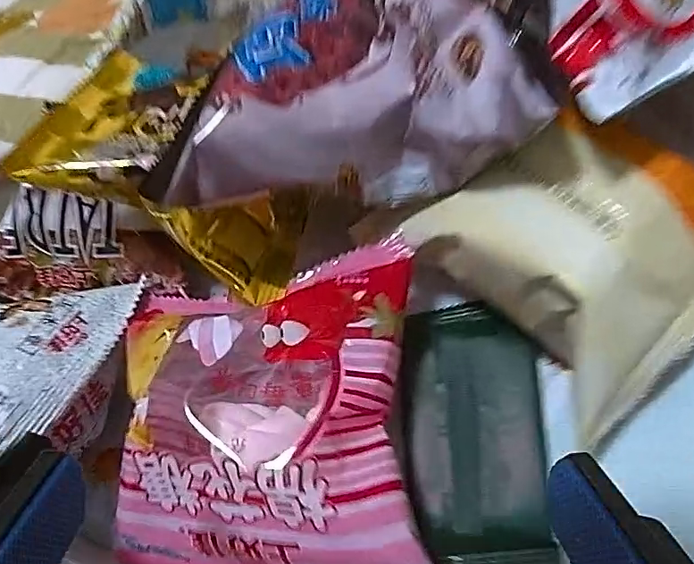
**Question:** What is the range offset of the spot at pixel <75, 197> behind the spot at pixel <473, 512>?
**Answer:** The spot at pixel <75, 197> is farther by 4.1 centimeters.

**Question:** How far away from the viewer does the spot at pixel <672, 493> sit?
**Answer:** That's 14.8 centimeters.

**Question:** For this image, determine the depth of the spot at pixel <670, 208>.
**Answer:** Approximately 13.5 centimeters.

**Question:** From this vantage point, how far off is the spot at pixel <642, 341>?
**Answer:** The camera is 14.0 centimeters from the spot at pixel <642, 341>.

